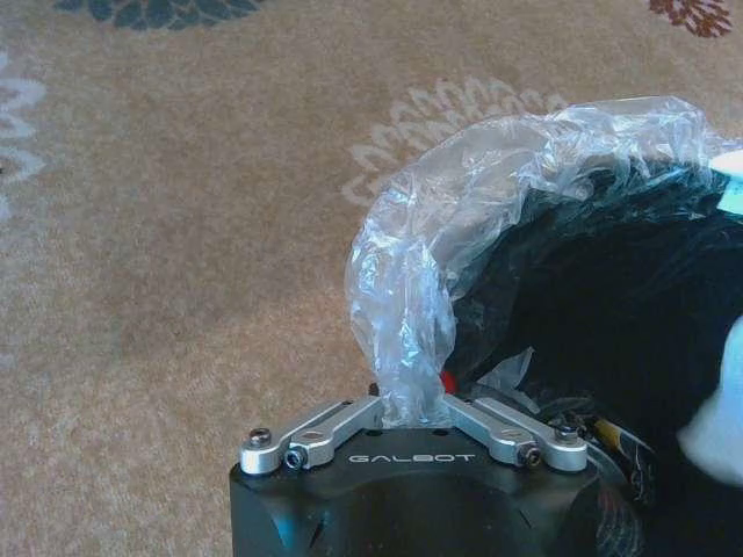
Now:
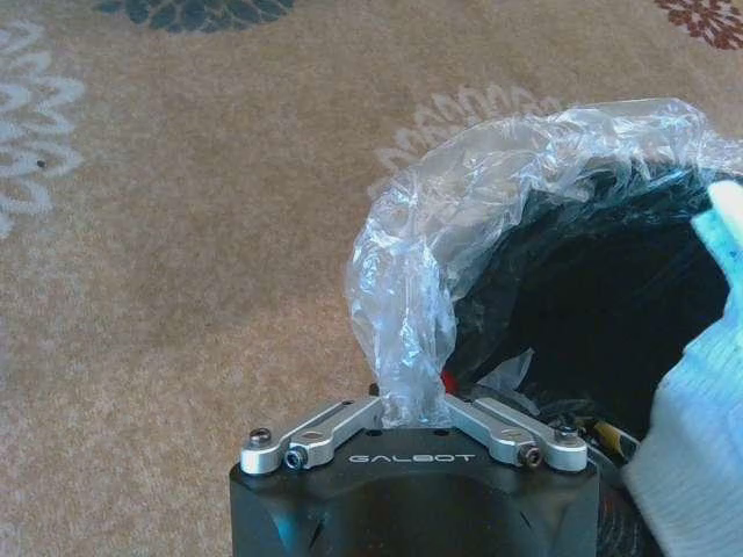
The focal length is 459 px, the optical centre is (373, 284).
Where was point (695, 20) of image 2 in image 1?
[677, 8]
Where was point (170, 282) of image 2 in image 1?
[136, 290]
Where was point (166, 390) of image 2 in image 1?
[134, 403]
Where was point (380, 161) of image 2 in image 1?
[355, 160]
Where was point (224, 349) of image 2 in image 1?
[194, 358]
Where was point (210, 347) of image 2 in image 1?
[180, 356]
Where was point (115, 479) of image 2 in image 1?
[79, 498]
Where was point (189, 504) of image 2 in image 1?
[158, 521]
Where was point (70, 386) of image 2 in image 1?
[31, 403]
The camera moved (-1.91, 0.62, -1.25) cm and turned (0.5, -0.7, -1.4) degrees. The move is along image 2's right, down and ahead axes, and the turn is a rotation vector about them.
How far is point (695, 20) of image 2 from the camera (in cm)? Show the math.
Same point in image 1: (677, 8)
Lens distortion: small
Without the rotation = (677, 8) rotated by (-0.5, 0.7, 1.4) degrees = (690, 19)
Disparity in x = 690 - 695 = -5 px, too small to triangulate
Depth: about 86.5 cm
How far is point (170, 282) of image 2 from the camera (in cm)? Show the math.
Same point in image 1: (136, 290)
Lens distortion: small
Without the rotation = (136, 290) rotated by (-0.5, 0.7, 1.4) degrees = (143, 288)
Disparity in x = 143 - 170 = -27 px
Pixels from centre = 143 - 373 = -230 px
Depth = (focal length * move right - pixels from centre * move ahead) / disparity = (459 * (-1.91) - (-230) * (-1.25)) / (-27) = (-876.69 - 287.5) / (-27) = -1164.19 / (-27) = 43.1 cm
